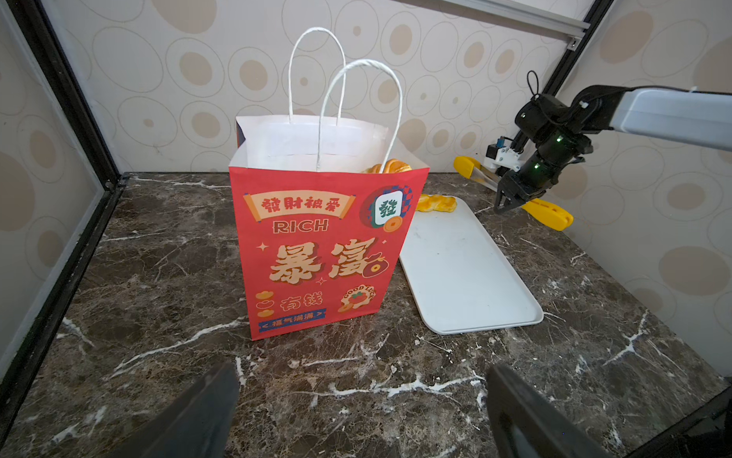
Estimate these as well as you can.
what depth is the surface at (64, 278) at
about 0.426 m
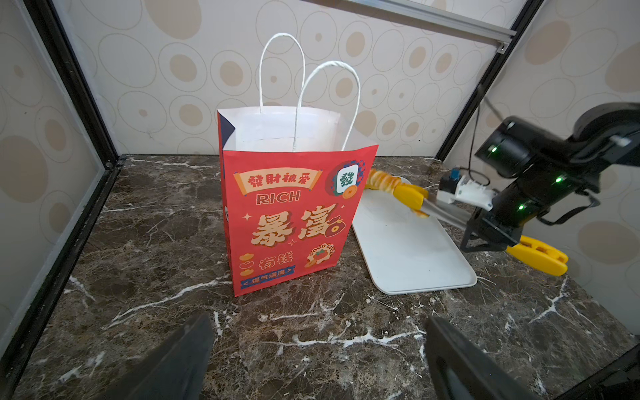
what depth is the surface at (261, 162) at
about 0.251 m
